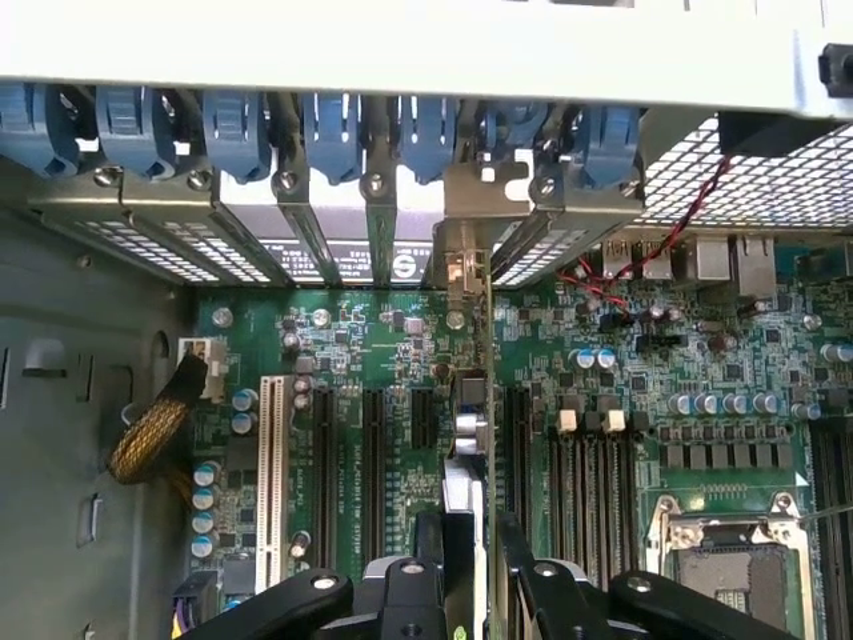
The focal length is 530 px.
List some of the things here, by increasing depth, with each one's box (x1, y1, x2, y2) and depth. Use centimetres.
1. blue plastic clip: [0, 83, 80, 177]; 10.4 cm
2. blue plastic clip: [96, 87, 176, 180]; 10.5 cm
3. blue plastic clip: [203, 91, 272, 184]; 10.9 cm
4. blue plastic clip: [303, 93, 363, 185]; 11.1 cm
5. blue plastic clip: [400, 97, 457, 184]; 11.1 cm
6. blue plastic clip: [576, 107, 640, 189]; 11.3 cm
7. blue plastic clip: [482, 101, 549, 161]; 11.7 cm
8. braided cable bundle: [108, 353, 208, 484]; 15.2 cm
9. white expansion slot: [256, 376, 293, 593]; 21.1 cm
10. blue capacitor: [232, 388, 259, 412]; 21.8 cm
11. black memory slot: [312, 389, 339, 569]; 21.8 cm
12. black expansion slot: [361, 389, 387, 565]; 21.9 cm
13. black expansion slot: [411, 387, 438, 449]; 22.2 cm
14. black expansion slot: [502, 388, 532, 540]; 22.3 cm
15. black expansion slot: [550, 435, 636, 589]; 22.7 cm
16. black memory slot: [549, 432, 570, 560]; 22.8 cm
17. black memory slot: [616, 435, 638, 573]; 22.8 cm
18. green computer motherboard: [193, 277, 850, 639]; 23.4 cm

